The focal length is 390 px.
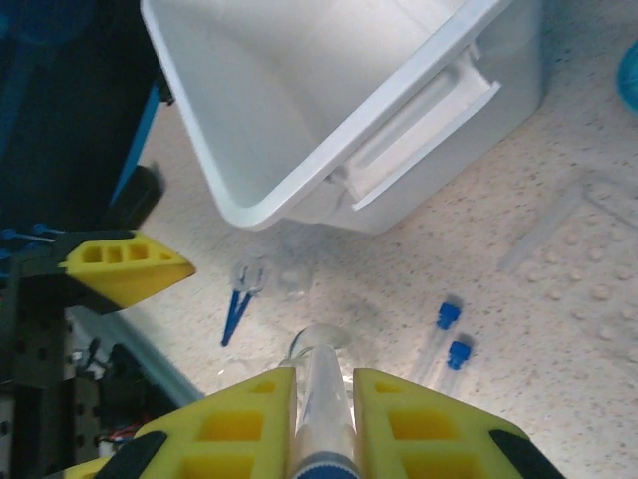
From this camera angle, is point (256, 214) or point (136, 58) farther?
point (136, 58)

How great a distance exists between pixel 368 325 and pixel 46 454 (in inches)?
10.02

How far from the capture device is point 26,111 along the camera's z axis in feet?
1.949

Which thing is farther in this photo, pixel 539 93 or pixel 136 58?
pixel 136 58

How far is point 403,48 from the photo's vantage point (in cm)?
39.6

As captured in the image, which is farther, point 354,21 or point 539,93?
point 354,21

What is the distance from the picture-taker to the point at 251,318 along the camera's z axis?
45.2cm

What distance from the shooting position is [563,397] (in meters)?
0.269

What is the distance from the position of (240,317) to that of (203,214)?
0.165 metres

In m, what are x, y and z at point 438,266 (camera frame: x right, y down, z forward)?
(0.102, 0.020, 0.338)

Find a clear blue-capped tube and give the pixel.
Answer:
(324, 394)

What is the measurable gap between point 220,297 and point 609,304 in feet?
1.295

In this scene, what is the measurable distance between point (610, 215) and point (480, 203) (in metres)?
0.090

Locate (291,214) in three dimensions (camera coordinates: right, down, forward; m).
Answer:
(-0.019, -0.020, 0.263)

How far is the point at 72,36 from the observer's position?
0.604m

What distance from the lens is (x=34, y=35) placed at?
1.878ft

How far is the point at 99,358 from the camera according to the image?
24.56 inches

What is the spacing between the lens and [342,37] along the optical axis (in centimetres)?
44.7
